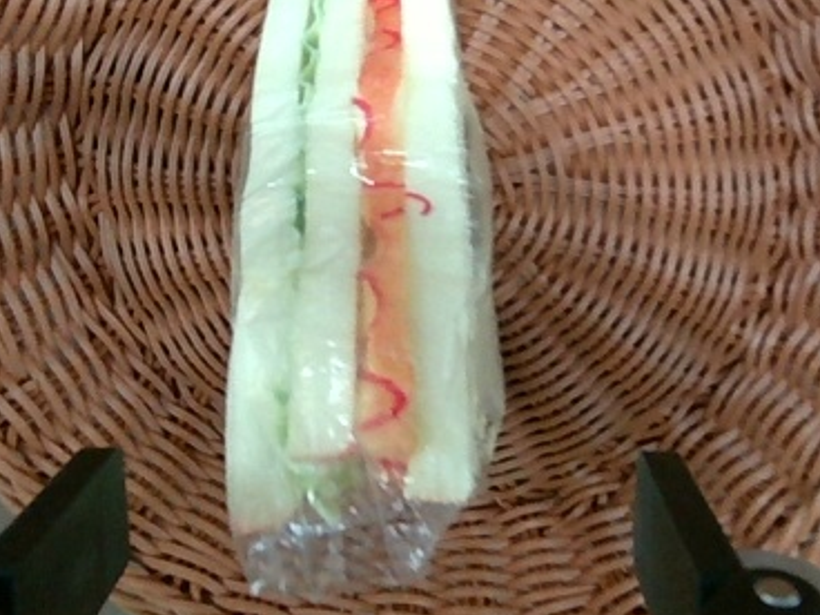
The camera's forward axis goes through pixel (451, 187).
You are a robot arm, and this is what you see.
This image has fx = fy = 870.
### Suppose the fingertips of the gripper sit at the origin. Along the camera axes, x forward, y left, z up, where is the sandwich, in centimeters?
[1.0, 0.7, 3.2]

